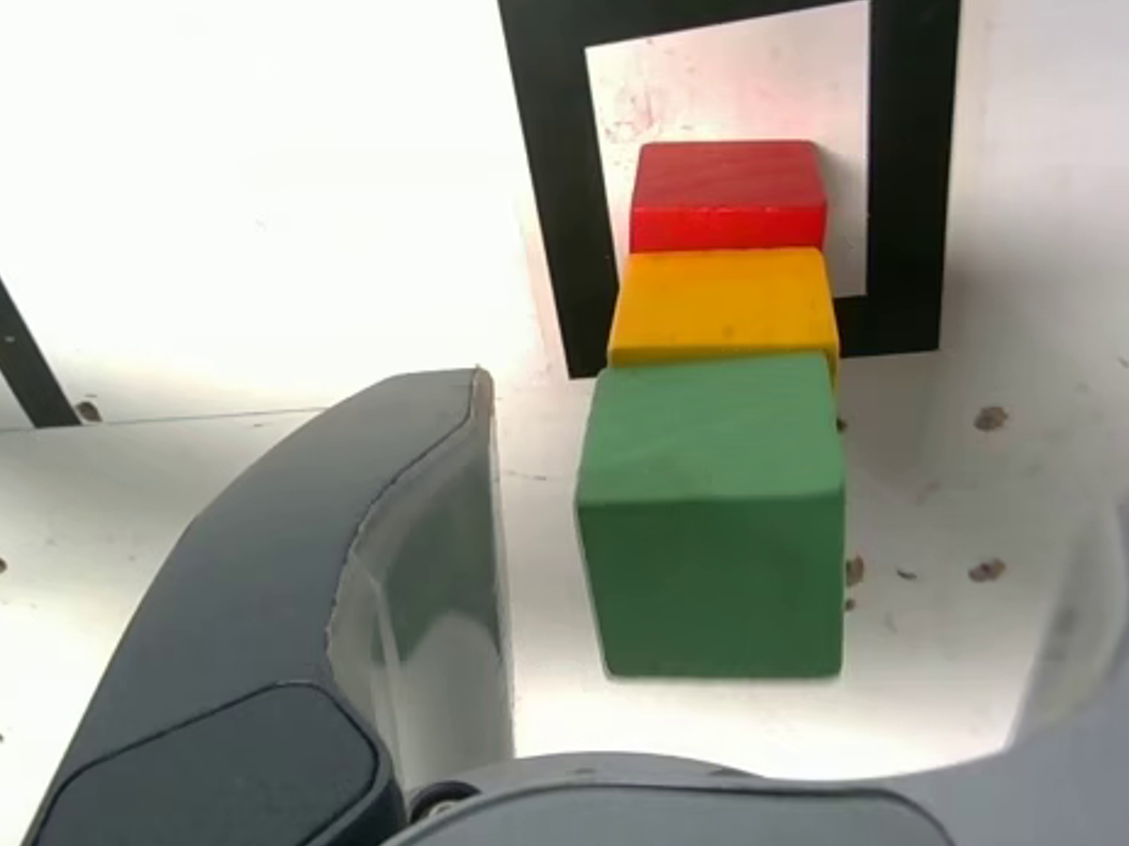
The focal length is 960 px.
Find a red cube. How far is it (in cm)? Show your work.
Pixel: (708, 196)
Edge pixels: (632, 197), (825, 197)
Size in pixels = 825 - 632 = 193 px
True size ≈ 3.9 cm
Depth = focal length * true size / size in pixels = 960 * 3.9 / 193 = 19.4 cm
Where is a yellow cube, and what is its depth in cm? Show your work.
Pixel: (691, 305)
Edge pixels: (620, 300), (832, 315)
Size in pixels = sqrt((832 - 620)^2 + (315 - 300)^2) = 213 px
True size ≈ 3.9 cm
Depth = focal length * true size / size in pixels = 960 * 3.9 / 213 = 17.6 cm
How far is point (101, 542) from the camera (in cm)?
35.8
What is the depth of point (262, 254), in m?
0.269
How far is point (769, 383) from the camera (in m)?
0.154
